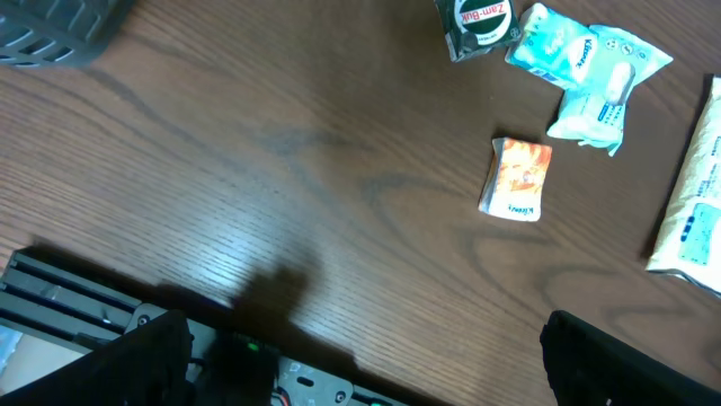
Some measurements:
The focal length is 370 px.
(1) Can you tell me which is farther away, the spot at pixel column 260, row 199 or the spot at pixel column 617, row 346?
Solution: spot at pixel column 260, row 199
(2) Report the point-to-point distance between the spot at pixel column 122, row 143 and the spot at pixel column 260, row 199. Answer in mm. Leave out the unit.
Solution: 126
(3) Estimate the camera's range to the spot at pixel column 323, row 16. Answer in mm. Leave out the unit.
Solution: 331
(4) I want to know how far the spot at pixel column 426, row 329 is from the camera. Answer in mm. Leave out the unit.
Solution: 367
